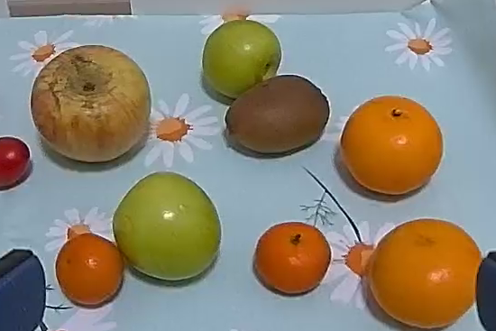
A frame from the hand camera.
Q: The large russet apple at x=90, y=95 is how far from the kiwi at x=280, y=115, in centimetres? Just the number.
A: 11.7
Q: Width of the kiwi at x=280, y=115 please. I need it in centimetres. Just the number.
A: 6.4
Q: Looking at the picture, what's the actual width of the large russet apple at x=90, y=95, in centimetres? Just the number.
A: 7.3
